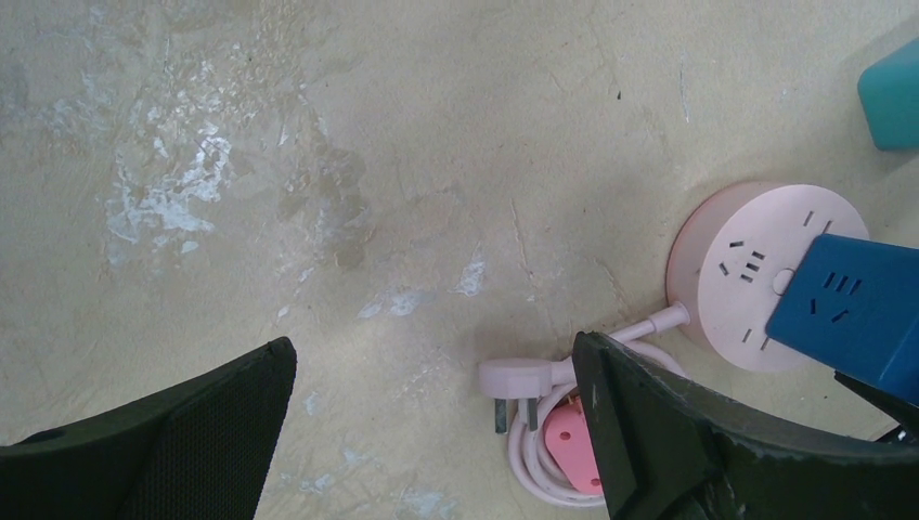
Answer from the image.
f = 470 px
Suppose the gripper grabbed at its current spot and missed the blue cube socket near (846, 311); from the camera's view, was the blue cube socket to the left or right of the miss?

right

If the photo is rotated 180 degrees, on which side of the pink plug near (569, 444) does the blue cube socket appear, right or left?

left

